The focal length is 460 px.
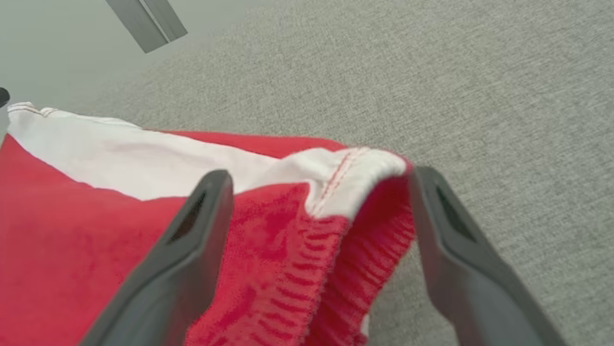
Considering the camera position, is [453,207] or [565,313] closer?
[453,207]

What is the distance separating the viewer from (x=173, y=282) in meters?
0.08

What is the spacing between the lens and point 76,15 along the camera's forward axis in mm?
643

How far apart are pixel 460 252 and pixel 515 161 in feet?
0.32

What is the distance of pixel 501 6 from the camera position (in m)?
0.23

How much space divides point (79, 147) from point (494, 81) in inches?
7.99

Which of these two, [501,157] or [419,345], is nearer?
[419,345]

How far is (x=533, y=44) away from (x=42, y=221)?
234mm

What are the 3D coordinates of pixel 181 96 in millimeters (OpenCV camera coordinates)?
(-79, -48, 284)

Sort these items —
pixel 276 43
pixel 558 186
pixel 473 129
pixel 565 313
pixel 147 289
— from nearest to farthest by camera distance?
pixel 147 289, pixel 565 313, pixel 558 186, pixel 473 129, pixel 276 43

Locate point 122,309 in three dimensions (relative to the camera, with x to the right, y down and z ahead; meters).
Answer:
(-0.029, 0.021, 0.072)

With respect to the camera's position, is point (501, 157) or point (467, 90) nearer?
point (501, 157)

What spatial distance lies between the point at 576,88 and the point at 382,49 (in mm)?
96

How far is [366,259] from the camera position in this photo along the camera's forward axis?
124 mm

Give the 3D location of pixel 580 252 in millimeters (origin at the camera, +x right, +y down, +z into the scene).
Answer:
(81, 24, 137)

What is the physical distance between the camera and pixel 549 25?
0.676 ft

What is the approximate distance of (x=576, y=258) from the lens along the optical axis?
5.39 inches

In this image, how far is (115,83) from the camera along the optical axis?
1.154 feet

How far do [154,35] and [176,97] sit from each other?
1.494ft

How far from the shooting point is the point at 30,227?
206 mm

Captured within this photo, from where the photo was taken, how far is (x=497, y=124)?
0.585 feet

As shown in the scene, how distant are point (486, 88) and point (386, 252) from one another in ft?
0.34

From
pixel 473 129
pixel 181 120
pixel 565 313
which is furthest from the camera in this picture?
pixel 181 120
